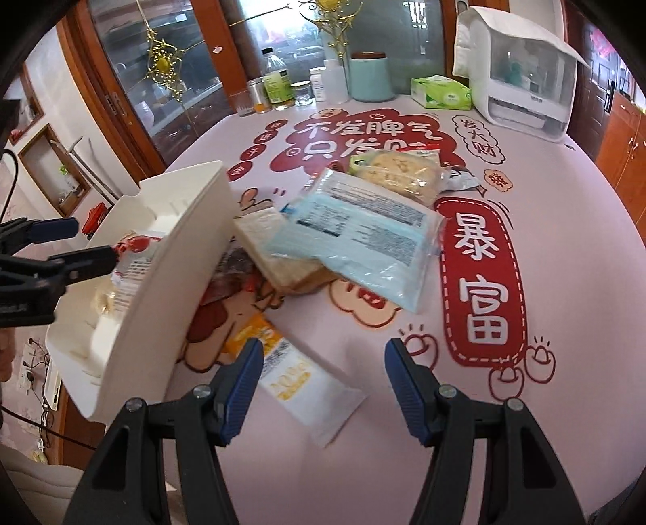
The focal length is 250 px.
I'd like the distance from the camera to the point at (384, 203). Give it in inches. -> approx. 9.3 inches
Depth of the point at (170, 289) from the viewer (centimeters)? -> approx. 20.6 centimeters
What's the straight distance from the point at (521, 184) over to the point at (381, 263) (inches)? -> approx. 11.8 inches
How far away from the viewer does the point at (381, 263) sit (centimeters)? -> approx. 20.0 centimeters
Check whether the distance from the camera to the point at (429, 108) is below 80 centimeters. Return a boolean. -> true
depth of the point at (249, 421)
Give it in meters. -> approx. 0.181 meters
